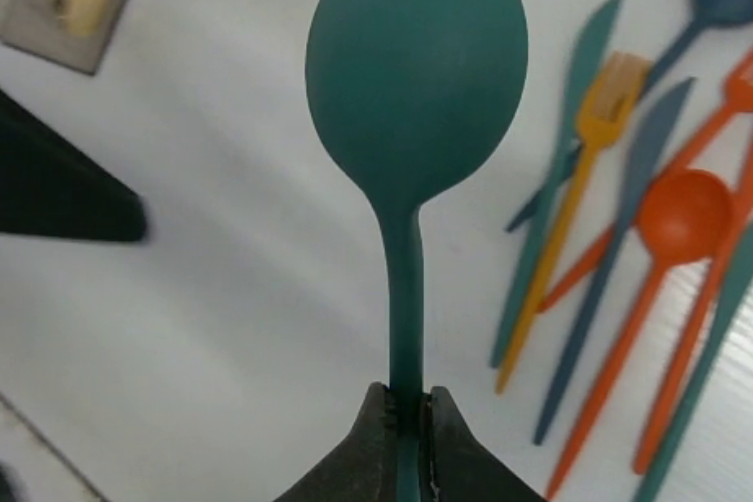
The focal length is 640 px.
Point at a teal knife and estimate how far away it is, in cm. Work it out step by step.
Position in the image: (590, 51)
Opposite edges: (499, 365), (604, 3)
Size in pixels = sqrt((604 - 499)^2 + (365 - 3)^2) = 377 px
True size: about 18.4 cm
Depth = focal length * true size / size in pixels = 640 * 18.4 / 377 = 31.2 cm
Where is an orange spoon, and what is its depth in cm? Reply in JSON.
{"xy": [683, 222], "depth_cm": 29.1}
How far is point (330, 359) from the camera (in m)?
0.358
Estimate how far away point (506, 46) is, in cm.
10.5
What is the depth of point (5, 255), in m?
0.434
